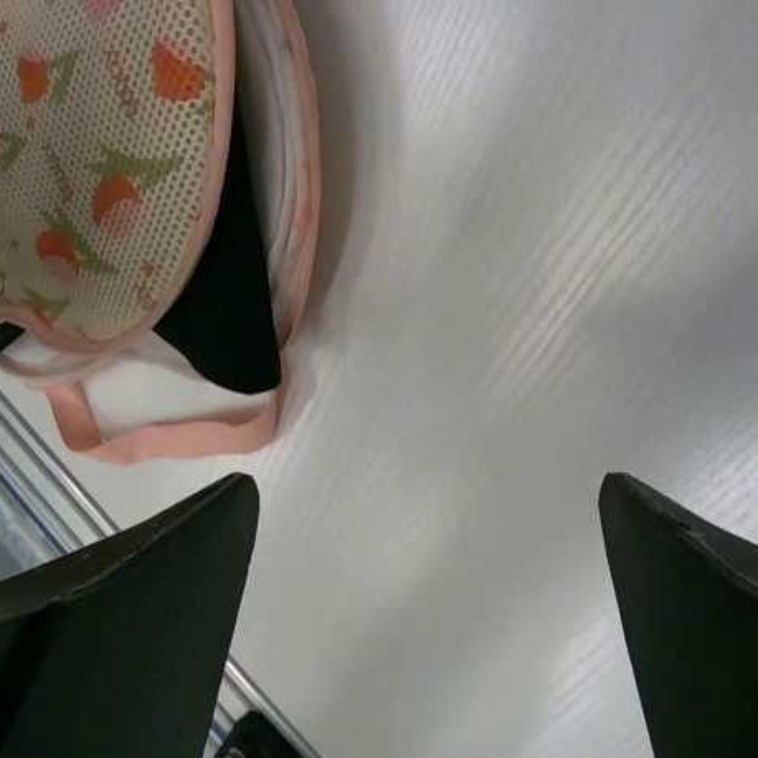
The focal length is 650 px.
**Tell me how much farther the gripper must advance to line up with the black garment at (220, 321). Measure in inches. Round it. Digits only.**
4

**Quick one: lateral offset from the jaws to the black garment at (220, 321)? Measure in inches. Round it.**
3 to the left

